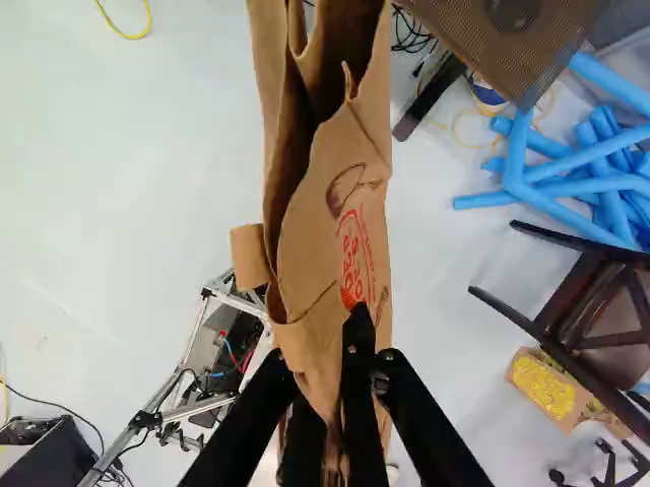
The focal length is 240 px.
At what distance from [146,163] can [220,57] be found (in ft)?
1.801

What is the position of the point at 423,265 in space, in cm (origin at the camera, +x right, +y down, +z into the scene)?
(41.6, 5.5, 114.7)

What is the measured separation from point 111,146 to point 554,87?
1.868m

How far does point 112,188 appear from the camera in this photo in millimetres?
1074

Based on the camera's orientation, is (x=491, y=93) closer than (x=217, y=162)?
Yes

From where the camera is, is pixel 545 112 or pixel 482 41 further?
pixel 545 112

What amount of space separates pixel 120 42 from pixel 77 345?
1.496m

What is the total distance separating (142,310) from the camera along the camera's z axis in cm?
122.8

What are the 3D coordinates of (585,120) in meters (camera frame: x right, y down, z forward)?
(0.944, -0.505, 0.880)

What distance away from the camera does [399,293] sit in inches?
46.58

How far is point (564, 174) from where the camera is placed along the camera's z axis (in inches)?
37.58

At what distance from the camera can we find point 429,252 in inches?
44.48

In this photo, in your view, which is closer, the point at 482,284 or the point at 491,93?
the point at 491,93

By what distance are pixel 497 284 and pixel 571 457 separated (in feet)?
4.653

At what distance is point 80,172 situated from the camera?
105.5cm

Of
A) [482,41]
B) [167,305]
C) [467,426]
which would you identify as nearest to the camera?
[482,41]

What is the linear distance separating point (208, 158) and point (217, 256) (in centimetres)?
44.1

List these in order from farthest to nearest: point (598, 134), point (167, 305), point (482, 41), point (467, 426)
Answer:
point (467, 426)
point (167, 305)
point (598, 134)
point (482, 41)

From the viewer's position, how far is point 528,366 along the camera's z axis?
1.189 metres

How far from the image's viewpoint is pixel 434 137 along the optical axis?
100.4cm

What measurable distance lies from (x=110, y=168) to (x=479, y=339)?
1.942 m

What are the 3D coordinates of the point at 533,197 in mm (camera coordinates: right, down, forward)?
(741, -211, 895)

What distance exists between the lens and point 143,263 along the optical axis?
3.830 feet
